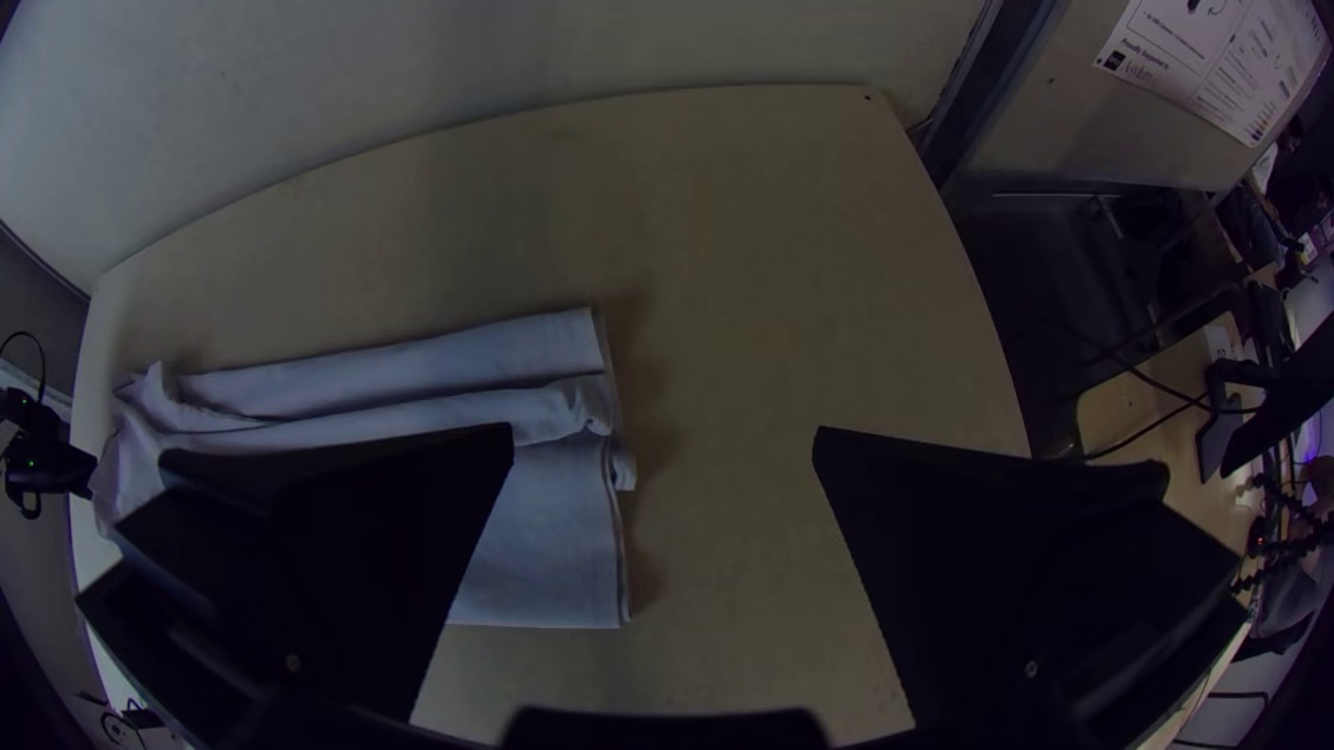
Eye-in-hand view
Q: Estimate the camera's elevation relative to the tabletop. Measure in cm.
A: 28.8 centimeters
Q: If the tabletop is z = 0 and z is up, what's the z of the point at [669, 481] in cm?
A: 0.0 centimeters
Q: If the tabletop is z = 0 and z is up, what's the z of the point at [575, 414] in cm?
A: 2.2 centimeters
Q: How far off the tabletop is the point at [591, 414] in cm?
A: 2.2 centimeters
